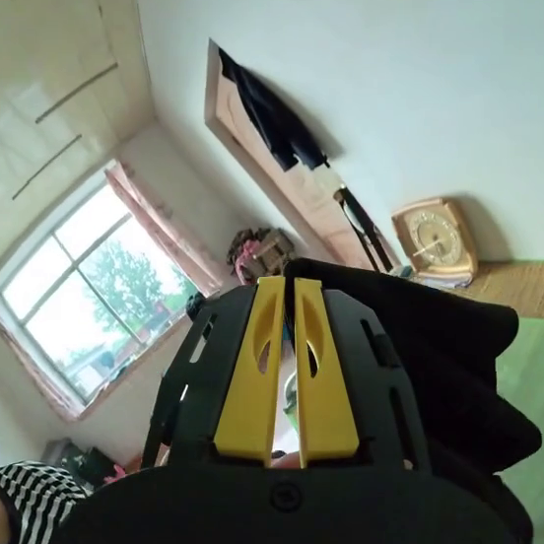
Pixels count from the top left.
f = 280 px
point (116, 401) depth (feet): 11
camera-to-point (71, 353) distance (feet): 11
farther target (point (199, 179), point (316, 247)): point (199, 179)
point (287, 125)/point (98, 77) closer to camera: point (287, 125)
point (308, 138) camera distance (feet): 5
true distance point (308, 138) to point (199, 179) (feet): 8
